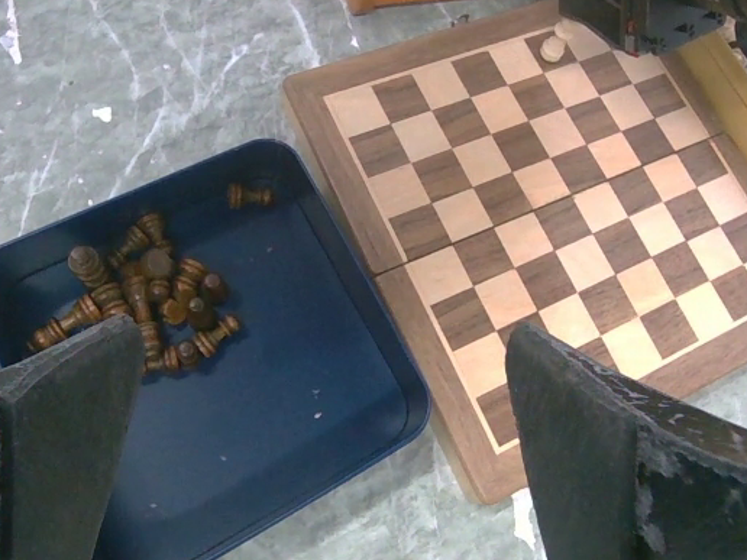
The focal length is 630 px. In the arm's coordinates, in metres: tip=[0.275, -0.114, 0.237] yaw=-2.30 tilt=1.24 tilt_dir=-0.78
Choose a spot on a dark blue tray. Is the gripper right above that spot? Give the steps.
Dark blue tray: pixel (256, 430)
Going straight down, the gripper lands at: (271, 420)
Error right in the image ≈ -0.008 m
Error up in the image ≈ -0.006 m
Image right, in the arm's axes = (cos(yaw), sin(yaw)) = (cos(-2.30), sin(-2.30)) = (-0.666, -0.746)
Image up, in the arm's axes = (-sin(yaw), cos(yaw)) = (0.746, -0.666)
Move = error right × image right + error up × image up = -0.008 × (-0.666, -0.746) + (-0.006) × (0.746, -0.666) = (0.001, 0.010) m
Target = tip + move = (0.275, -0.114) + (0.001, 0.010) = (0.276, -0.104) m
Length of the move = √(0.001² + 0.010²) = 0.010 m
Lined up (within 0.02 m)? 0.010 < 0.02, so yes
